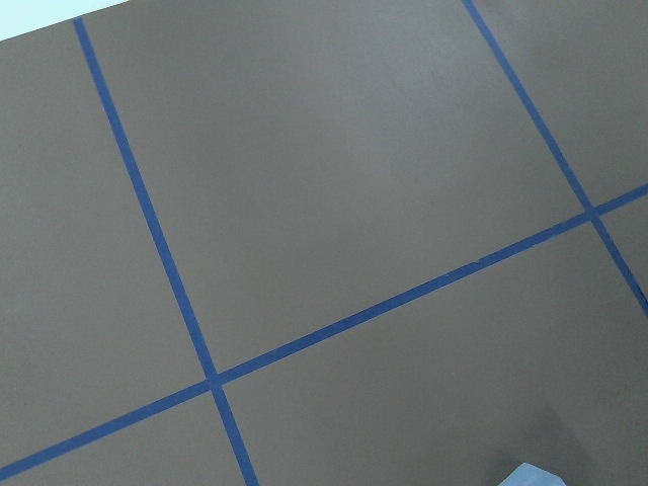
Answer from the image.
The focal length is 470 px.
**Question:** How far away from the viewer does the surface at (132, 142) sit, in cm?
**Answer:** 45.8 cm

**Question:** In this picture, how far from the camera is the surface at (464, 321), in cm?
**Answer:** 44.2 cm

**Question:** how much farther is the surface at (638, 116) compared to the surface at (47, 376)
Measure in cm.
**Answer:** 10.2 cm

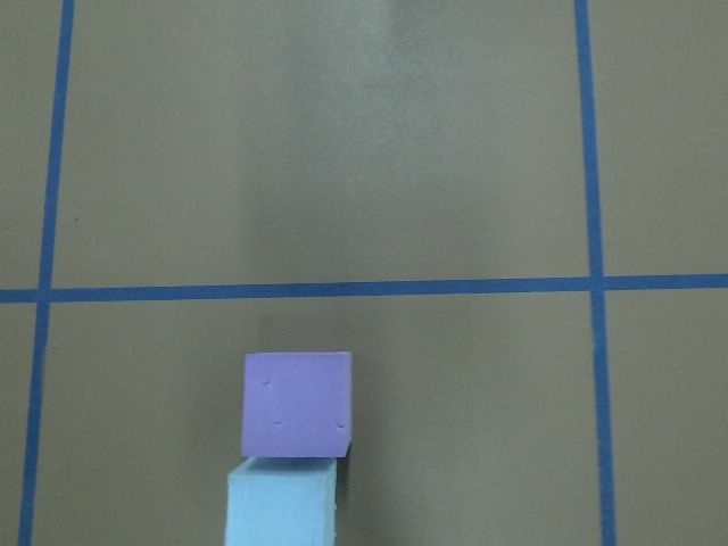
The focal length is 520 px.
**Question:** How far away from the viewer does the surface at (691, 146) sit, in cm?
**Answer:** 38.6 cm

**Question:** In this picture, how far from the camera is the surface at (230, 276), in cm?
**Answer:** 38.8 cm

